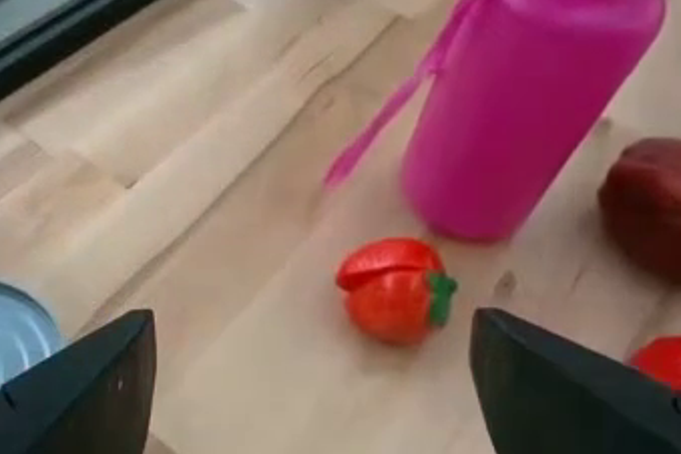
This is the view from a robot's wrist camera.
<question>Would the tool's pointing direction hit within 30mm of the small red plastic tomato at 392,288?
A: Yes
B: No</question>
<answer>B</answer>
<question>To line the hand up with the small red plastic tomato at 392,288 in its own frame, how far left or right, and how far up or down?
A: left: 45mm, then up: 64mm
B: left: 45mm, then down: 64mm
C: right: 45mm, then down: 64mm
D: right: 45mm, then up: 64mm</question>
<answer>C</answer>
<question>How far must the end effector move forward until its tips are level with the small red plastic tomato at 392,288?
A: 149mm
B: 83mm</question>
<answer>A</answer>
